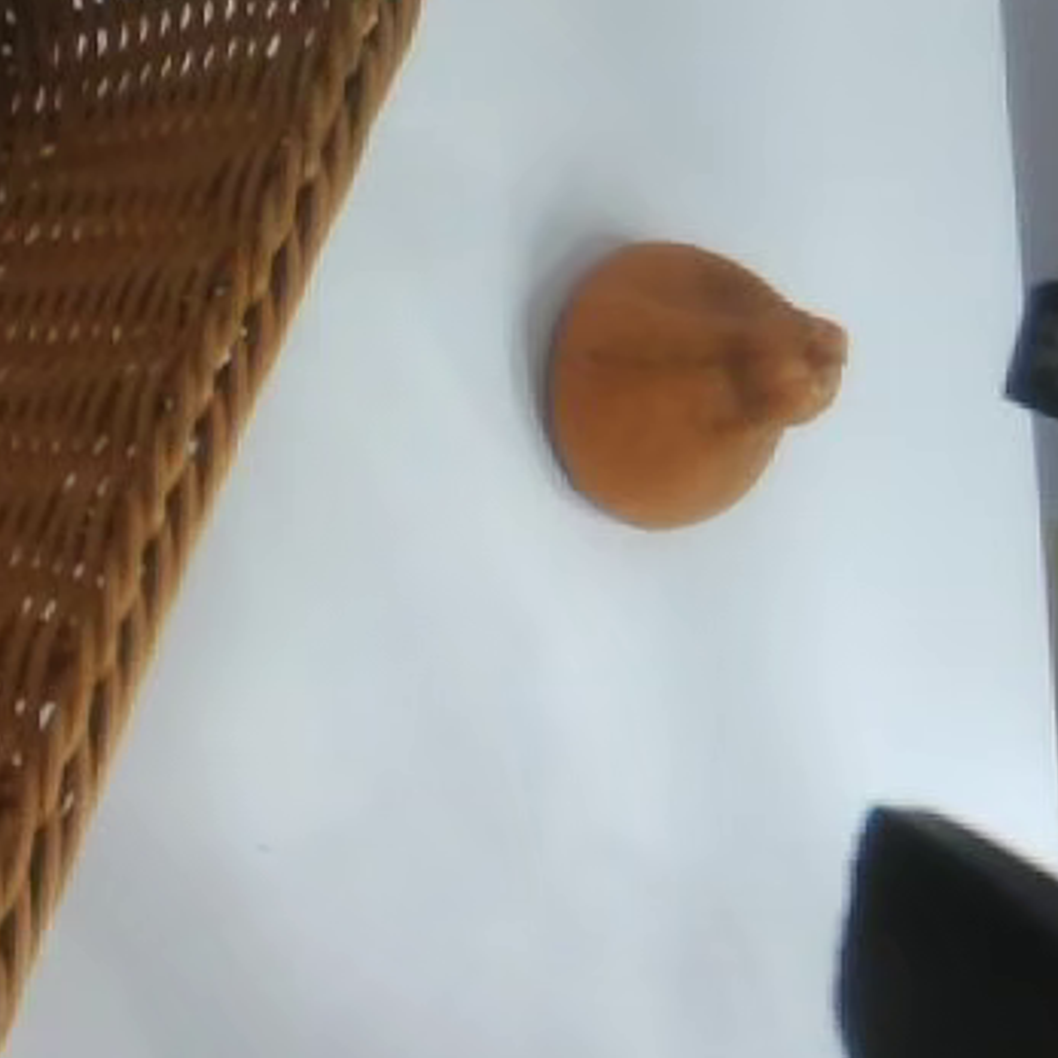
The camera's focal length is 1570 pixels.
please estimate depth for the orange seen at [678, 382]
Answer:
~44.3 cm
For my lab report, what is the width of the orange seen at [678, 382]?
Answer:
~7.4 cm
